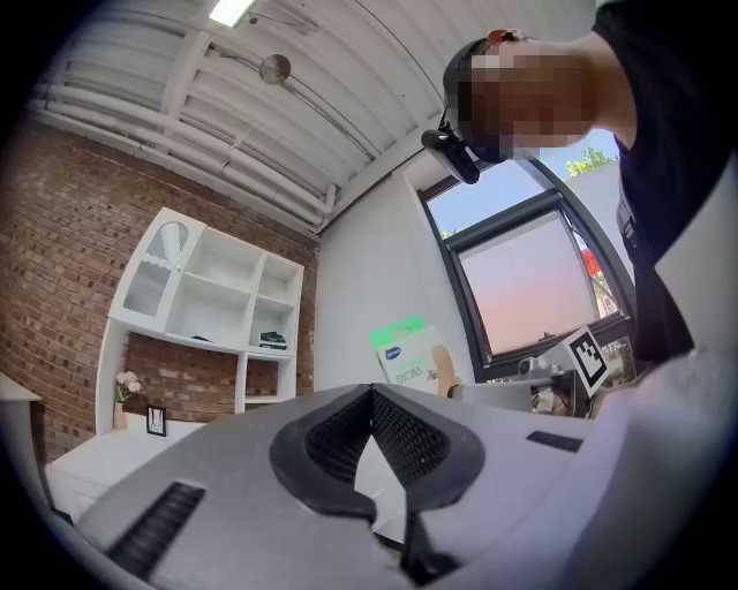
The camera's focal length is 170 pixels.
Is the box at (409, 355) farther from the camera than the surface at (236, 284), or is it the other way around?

the surface at (236, 284)

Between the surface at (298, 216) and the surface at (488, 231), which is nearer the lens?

the surface at (488, 231)

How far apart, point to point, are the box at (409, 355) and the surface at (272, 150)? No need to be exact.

80 inches

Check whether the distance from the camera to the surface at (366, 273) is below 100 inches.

yep

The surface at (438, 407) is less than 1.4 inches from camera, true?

nope

